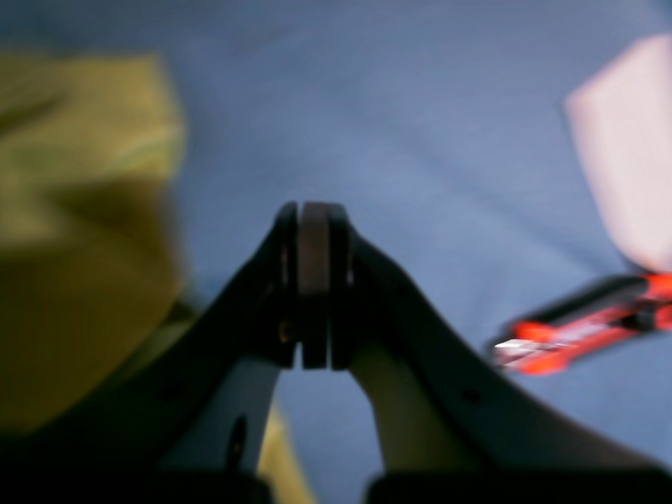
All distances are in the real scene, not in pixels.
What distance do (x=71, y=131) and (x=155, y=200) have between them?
0.03 metres

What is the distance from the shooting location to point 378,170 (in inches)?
6.84

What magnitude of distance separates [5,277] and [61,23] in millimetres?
86

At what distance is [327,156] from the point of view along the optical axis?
16.4 centimetres

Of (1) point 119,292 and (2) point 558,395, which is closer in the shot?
(1) point 119,292

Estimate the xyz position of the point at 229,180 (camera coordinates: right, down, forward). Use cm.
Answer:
(-4.2, -2.8, 14.9)

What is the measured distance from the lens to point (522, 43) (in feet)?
0.64

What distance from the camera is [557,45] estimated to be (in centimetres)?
20.2

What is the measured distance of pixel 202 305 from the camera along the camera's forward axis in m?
0.15

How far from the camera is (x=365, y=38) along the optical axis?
0.16m

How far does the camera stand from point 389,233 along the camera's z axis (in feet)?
0.59

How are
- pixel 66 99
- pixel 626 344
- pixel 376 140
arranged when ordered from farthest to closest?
pixel 626 344, pixel 376 140, pixel 66 99

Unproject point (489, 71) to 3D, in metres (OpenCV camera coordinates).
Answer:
(0.074, -0.088, 0.189)

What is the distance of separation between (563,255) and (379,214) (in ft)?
0.41

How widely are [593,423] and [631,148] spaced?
0.18m

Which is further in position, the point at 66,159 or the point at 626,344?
the point at 626,344

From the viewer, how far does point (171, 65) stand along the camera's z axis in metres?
0.14

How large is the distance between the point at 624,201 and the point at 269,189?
0.22 m

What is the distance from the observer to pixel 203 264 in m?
0.15

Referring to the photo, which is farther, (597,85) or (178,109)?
(597,85)

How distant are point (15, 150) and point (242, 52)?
85 millimetres

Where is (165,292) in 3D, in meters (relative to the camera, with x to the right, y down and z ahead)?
(-0.065, 0.015, 0.144)

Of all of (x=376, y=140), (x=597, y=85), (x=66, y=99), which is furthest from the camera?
(x=597, y=85)
